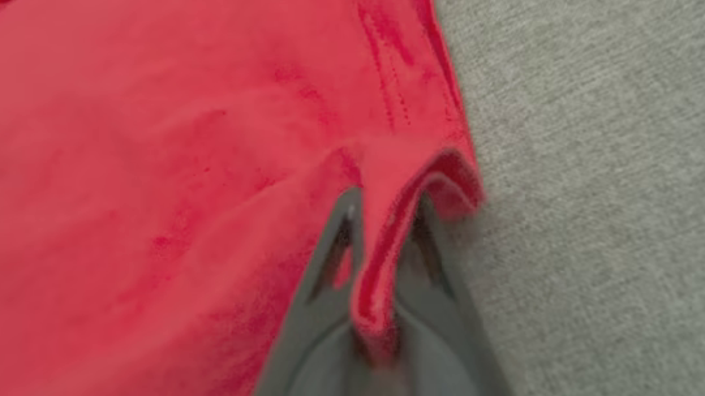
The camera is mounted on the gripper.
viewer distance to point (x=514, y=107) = 145 millimetres
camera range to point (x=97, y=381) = 152 millimetres
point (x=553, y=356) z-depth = 120 millimetres
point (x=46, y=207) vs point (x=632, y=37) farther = point (x=46, y=207)
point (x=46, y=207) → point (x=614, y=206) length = 171 millimetres
